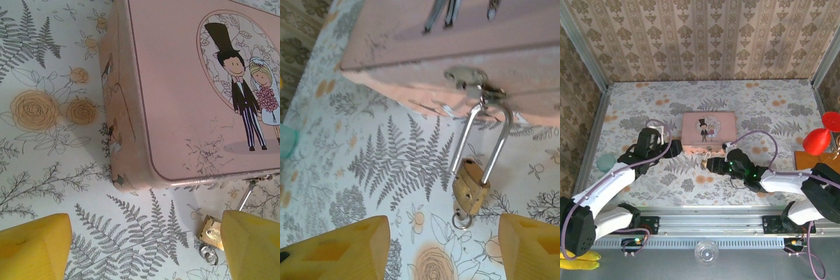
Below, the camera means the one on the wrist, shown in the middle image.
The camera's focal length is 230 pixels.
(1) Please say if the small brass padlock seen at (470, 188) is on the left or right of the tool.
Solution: right
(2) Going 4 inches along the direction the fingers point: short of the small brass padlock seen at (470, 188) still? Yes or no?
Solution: no
